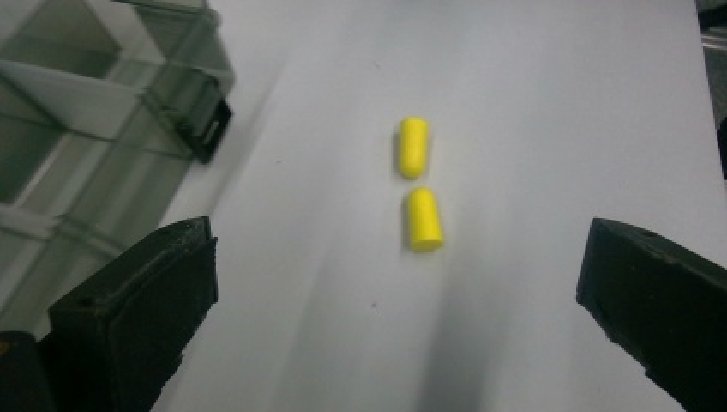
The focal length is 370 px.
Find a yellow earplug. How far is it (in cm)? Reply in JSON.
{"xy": [426, 227], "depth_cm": 13.7}
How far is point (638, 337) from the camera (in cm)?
7.2
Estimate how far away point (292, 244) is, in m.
0.148
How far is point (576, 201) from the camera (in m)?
0.156
